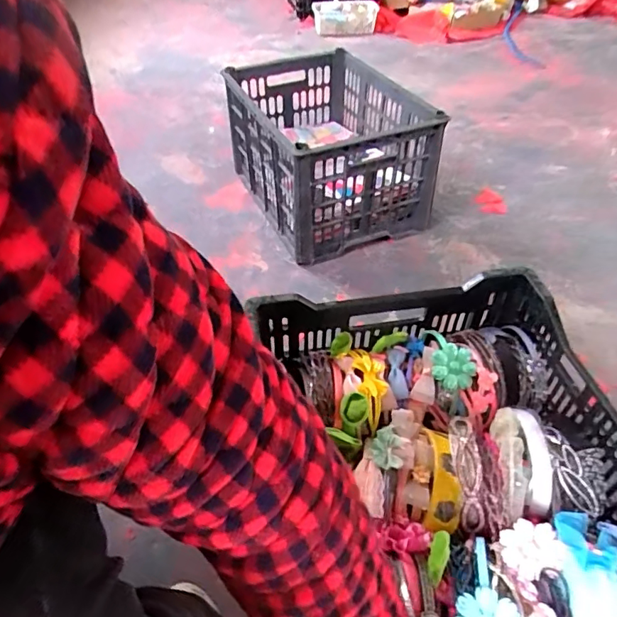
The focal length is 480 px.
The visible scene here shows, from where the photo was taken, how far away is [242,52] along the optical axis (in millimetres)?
2542

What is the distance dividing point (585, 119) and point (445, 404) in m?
1.346

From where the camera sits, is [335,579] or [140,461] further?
[335,579]

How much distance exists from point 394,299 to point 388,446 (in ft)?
0.663

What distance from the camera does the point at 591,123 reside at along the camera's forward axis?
4.942 feet

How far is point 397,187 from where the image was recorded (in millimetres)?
1062

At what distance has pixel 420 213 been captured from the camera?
1117 mm

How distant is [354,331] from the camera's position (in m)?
0.697

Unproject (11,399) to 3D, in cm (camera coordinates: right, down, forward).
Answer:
(-9.1, 2.8, 14.6)

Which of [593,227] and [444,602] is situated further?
[593,227]

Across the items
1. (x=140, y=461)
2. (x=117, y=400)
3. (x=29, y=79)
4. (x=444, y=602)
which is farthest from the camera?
(x=444, y=602)

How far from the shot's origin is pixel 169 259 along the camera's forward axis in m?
0.190

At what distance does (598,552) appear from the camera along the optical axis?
1.503 ft

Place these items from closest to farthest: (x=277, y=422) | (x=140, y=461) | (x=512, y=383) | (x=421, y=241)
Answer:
1. (x=140, y=461)
2. (x=277, y=422)
3. (x=512, y=383)
4. (x=421, y=241)

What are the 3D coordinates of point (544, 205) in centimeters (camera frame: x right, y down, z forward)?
(57.4, -25.1, 118.3)

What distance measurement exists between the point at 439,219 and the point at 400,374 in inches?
24.95

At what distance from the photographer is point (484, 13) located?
2429 millimetres

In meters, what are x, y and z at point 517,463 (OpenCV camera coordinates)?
(0.231, 0.171, 0.543)

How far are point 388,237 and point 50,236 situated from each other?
3.365ft

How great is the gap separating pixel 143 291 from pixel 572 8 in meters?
2.826

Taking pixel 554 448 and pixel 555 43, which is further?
pixel 555 43

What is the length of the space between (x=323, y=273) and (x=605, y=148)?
0.892 metres

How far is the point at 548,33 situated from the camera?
2.072 metres
